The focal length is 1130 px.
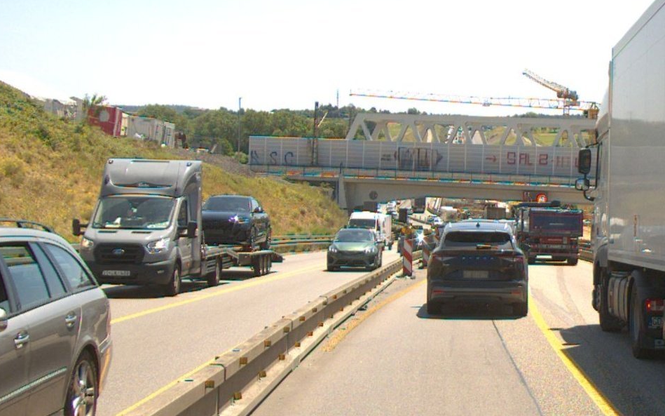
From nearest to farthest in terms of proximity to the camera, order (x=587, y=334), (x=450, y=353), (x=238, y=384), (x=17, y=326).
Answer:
(x=17, y=326) → (x=238, y=384) → (x=450, y=353) → (x=587, y=334)

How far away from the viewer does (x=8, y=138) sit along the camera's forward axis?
53.3 meters

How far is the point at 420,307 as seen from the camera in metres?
21.8

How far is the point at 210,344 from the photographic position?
1480 cm

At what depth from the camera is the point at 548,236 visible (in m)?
52.1

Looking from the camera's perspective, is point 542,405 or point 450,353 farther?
point 450,353

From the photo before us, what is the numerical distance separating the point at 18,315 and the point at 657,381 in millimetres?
6618

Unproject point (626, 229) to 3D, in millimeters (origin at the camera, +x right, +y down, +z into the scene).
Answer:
(3792, 257, 14349)

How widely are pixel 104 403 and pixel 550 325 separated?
10742 millimetres

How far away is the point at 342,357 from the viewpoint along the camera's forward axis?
13.3 meters

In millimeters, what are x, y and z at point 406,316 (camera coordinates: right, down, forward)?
(1295, 1803, 19732)

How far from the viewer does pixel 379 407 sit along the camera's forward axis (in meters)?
9.66

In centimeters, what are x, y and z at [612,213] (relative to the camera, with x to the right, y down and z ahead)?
(393, 8, 1559)

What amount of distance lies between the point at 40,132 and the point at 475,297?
42.1 metres

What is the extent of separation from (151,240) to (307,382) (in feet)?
45.7

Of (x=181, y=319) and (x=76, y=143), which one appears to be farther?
(x=76, y=143)

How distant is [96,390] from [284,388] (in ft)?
9.15

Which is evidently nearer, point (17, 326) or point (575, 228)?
point (17, 326)

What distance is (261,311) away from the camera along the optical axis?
2038cm

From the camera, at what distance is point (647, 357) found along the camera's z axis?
1294cm

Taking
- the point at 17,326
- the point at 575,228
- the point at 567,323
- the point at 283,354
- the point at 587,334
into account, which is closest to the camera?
the point at 17,326

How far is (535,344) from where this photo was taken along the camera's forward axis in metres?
14.9

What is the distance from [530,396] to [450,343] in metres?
4.84
